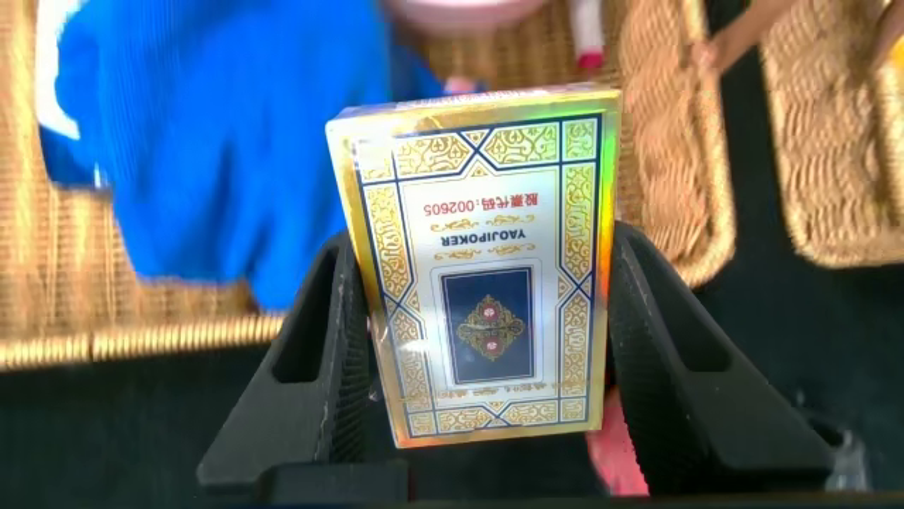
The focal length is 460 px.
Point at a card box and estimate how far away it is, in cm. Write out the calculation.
Location: (480, 269)
Endpoints: (364, 278), (610, 256)
Size in the image = sqrt((610 - 364)**2 + (278 - 256)**2) = 247 px
True size ~ 5.5 cm
Depth = focal length * true size / size in the image = 460 * 5.5 / 247 = 10.2 cm
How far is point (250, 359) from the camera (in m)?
0.25
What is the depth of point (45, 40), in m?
0.22
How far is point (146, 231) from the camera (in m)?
0.16
